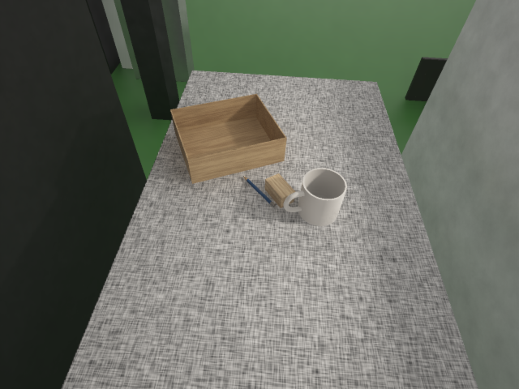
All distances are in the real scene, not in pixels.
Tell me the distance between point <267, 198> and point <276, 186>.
0.032 metres
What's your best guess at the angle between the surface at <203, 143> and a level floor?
0°
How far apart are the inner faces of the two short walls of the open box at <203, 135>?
0.208 metres
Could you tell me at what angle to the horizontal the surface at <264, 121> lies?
89°
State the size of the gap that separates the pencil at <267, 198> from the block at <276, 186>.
0.006 metres
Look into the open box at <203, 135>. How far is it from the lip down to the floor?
0.065 metres
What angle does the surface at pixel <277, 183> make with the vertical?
90°
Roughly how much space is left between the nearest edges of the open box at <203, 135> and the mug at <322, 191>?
0.112 metres
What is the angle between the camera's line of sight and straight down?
41°
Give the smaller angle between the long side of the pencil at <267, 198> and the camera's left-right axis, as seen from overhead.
52°
